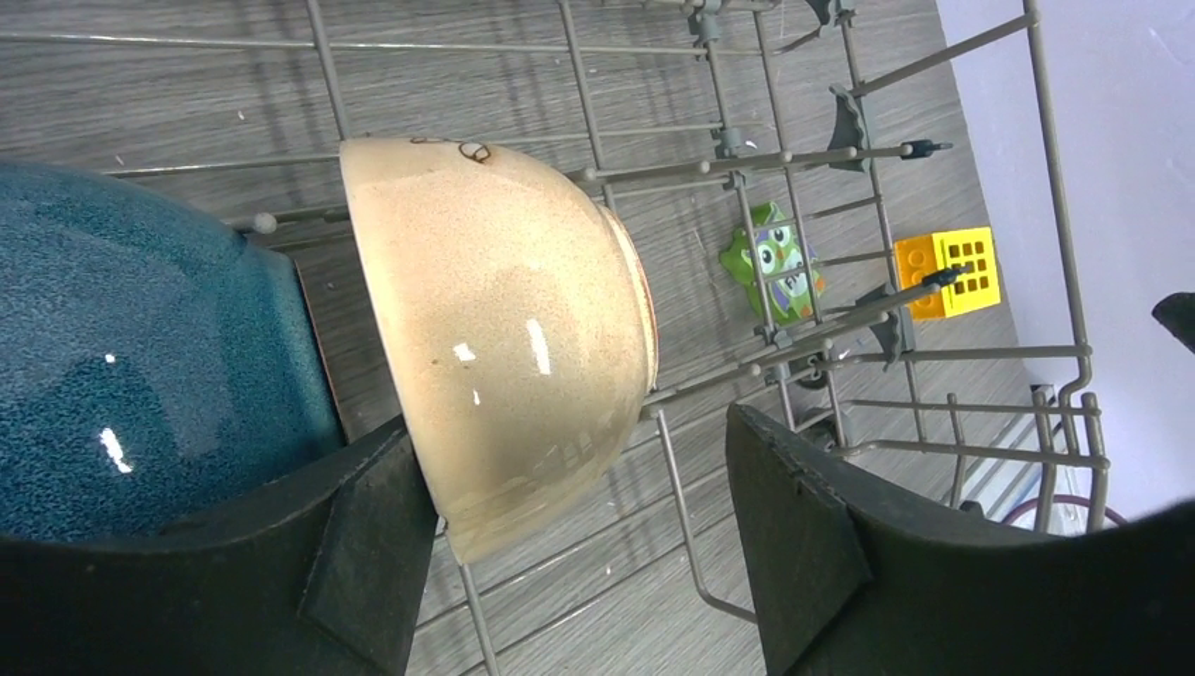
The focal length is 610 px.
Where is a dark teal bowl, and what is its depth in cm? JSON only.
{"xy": [141, 352], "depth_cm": 10.3}
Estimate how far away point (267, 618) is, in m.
0.065
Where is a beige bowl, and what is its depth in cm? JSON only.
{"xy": [508, 326], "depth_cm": 12.0}
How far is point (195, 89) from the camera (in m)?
0.220
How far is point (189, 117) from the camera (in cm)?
21.8
